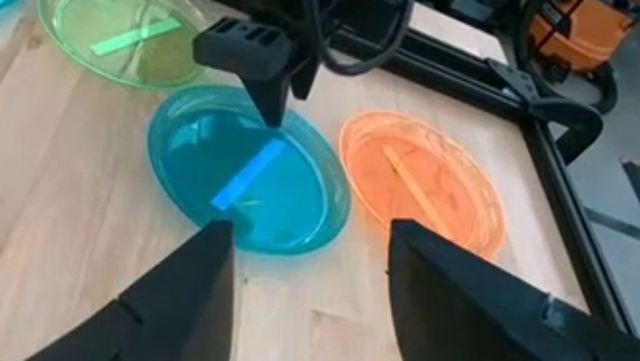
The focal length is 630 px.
Please tell me the depth of the surface at column 27, row 331 as seen from the camera. Roughly is fine. 304 millimetres
I want to know how far the surface at column 579, row 172 is from the camera. Roughly is fine. 2581 millimetres
Report the point-to-point distance between the surface at column 224, row 246 and the surface at column 581, row 282. Roughly is fine. 527 millimetres
Need the farther of the surface at column 581, row 282 and the surface at column 224, row 246 from the camera. The surface at column 581, row 282
